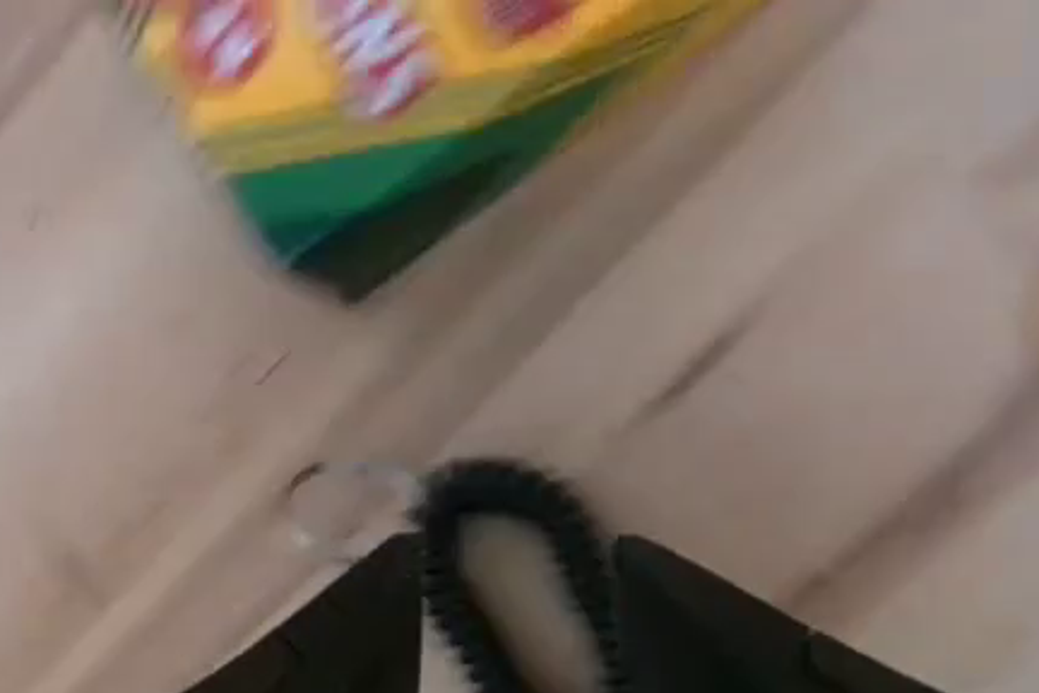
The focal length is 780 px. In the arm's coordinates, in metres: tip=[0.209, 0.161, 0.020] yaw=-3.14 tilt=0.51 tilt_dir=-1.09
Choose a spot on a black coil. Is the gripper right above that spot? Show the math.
Black coil: at (475, 489)
Going straight down, the gripper lands at: (547, 564)
Error right in the image ≈ -0.012 m
Error up in the image ≈ 0.013 m
Image right, in the arm's axes = (cos(yaw), sin(yaw)) = (cos(-3.14), sin(-3.14)) = (-1.000, -0.002)
Image up, in the arm's axes = (-sin(yaw), cos(yaw)) = (0.002, -1.000)
Move = error right · image right + error up · image up = -0.012 · (-1.000, -0.002) + 0.013 · (0.002, -1.000) = (0.012, -0.013) m
New position = tip + move = (0.209, 0.161) + (0.012, -0.013) = (0.221, 0.148) m
Length of the move = √(0.012² + (-0.013)²) = 0.018 m
Lined up (within 0.02 m)? 0.018 < 0.02, so yes
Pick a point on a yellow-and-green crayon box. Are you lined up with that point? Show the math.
Yellow-and-green crayon box: at (373, 107)
Going straight down, the gripper lands at: (547, 564)
Error right in the image ≈ -0.019 m
Error up in the image ≈ 0.067 m
Image right, in the arm's axes = (cos(yaw), sin(yaw)) = (cos(-3.14), sin(-3.14)) = (-1.000, -0.002)
Image up, in the arm's axes = (-sin(yaw), cos(yaw)) = (0.002, -1.000)
Move = error right · image right + error up · image up = -0.019 · (-1.000, -0.002) + 0.067 · (0.002, -1.000) = (0.019, -0.067) m
New position = tip + move = (0.209, 0.161) + (0.019, -0.067) = (0.228, 0.094) m
Length of the move = √(0.019² + (-0.067)²) = 0.070 m
Lined up (within 0.02 m)? 0.070 ≥ 0.02, so no
